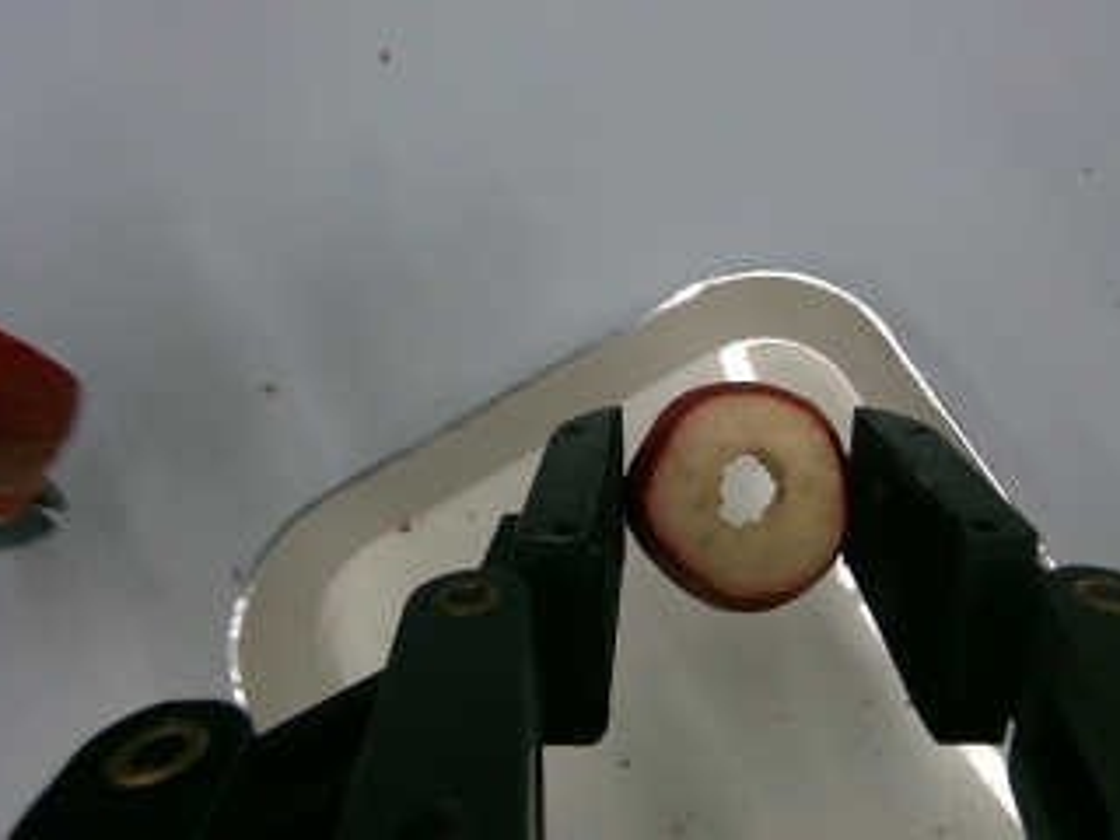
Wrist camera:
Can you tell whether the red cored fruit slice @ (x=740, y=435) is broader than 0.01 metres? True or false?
true

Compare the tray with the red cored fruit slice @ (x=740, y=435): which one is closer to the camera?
red cored fruit slice

